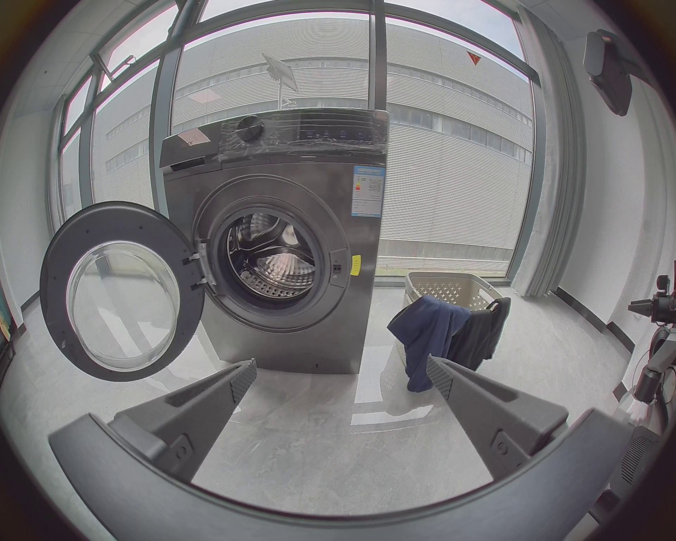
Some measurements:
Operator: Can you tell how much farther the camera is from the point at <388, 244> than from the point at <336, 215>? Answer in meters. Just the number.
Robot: 0.861
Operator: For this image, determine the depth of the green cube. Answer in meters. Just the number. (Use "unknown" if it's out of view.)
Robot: unknown
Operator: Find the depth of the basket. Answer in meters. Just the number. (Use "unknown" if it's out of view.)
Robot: 0.758
